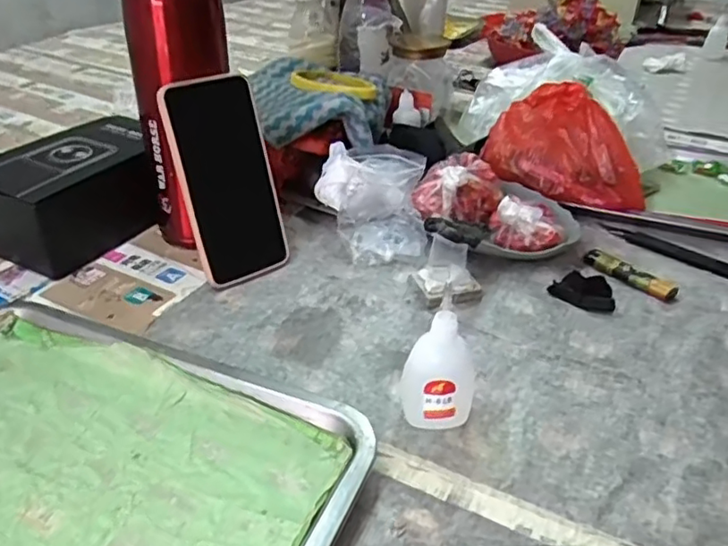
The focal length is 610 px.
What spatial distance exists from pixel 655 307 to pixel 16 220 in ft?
1.702

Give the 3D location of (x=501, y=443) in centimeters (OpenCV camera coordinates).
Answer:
(8.5, 10.6, 38.1)

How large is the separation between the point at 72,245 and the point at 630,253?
1.627 feet

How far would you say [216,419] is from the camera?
38.8 cm

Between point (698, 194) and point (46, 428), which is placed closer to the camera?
point (46, 428)

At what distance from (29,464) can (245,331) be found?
0.538 ft

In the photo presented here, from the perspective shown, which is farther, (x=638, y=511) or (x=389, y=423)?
(x=389, y=423)

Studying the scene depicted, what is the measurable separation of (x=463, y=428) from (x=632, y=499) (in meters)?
0.103

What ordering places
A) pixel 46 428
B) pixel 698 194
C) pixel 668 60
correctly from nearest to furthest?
pixel 46 428
pixel 698 194
pixel 668 60

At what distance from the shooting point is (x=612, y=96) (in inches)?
26.74

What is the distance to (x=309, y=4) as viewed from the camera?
2.426 ft

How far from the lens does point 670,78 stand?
41.31 inches

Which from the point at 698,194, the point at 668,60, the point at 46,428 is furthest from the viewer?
the point at 668,60

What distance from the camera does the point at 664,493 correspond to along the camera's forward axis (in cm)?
35.2

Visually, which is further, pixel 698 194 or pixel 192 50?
pixel 698 194

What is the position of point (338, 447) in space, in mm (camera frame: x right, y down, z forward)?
(-15, 104, 364)

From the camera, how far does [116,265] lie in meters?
0.535

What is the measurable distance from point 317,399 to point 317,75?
43.6 centimetres

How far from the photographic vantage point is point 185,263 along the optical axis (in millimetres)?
539

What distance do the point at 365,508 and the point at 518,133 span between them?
41.5 cm

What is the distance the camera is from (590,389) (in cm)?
42.2

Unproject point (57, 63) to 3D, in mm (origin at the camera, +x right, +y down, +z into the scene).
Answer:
(-504, -345, 1008)

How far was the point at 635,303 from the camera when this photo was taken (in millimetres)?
503
